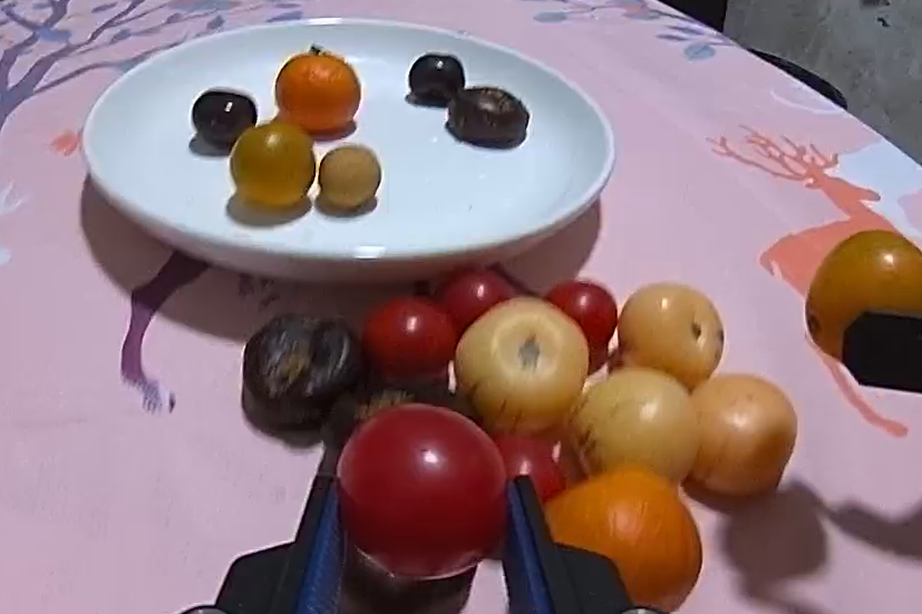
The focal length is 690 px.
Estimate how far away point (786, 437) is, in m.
0.200
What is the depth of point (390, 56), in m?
0.411
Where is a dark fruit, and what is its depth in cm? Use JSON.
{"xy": [483, 116], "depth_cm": 34.4}
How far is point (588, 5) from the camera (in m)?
0.602
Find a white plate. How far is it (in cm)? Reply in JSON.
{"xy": [452, 201], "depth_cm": 31.2}
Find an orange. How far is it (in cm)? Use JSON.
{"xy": [626, 513], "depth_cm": 15.3}
